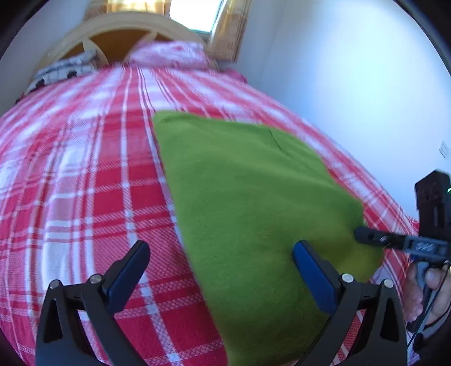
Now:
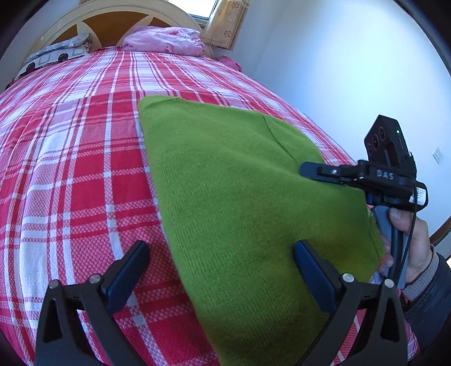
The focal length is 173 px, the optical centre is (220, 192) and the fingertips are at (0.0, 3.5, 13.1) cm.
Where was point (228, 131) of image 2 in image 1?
[236, 143]
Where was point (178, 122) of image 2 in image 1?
[189, 136]
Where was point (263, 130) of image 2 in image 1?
[269, 141]
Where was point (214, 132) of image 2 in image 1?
[223, 144]
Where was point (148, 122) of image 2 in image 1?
[160, 138]
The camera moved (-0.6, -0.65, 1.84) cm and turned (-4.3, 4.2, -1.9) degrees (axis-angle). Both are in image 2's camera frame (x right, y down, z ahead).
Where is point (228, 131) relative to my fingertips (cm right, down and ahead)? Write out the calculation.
Same point in image 1: (236, 143)
Lens distortion: small
Corrected for the turn = (236, 143) rotated by (4.3, -4.2, 1.9) degrees = (225, 129)
Disparity in x = 225 - 228 = -3 px, too small to triangulate
Depth by eye ≈ 17.2 cm
Right of the camera ≈ 0.8 cm
Down from the camera ≈ -6.4 cm
Offset = (right, down, depth) - fingertips = (0.8, -6.4, 17.2) - (0.0, 3.5, 13.1) = (0.8, -9.9, 4.1) cm
Between the fingers? no
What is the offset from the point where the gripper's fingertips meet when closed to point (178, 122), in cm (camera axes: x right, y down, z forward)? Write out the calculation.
Same point in image 1: (189, 136)
Lens distortion: small
Corrected for the turn = (189, 136) rotated by (4.3, -4.2, 1.9) degrees = (177, 119)
Disparity in y = 119 - 122 = -3 px, too small to triangulate
Depth by eye ≈ 15.5 cm
Right of the camera ≈ -4.1 cm
Down from the camera ≈ -6.9 cm
Offset = (right, down, depth) - fingertips = (-4.1, -6.9, 15.5) - (0.0, 3.5, 13.1) = (-4.1, -10.4, 2.4) cm
Between the fingers? no
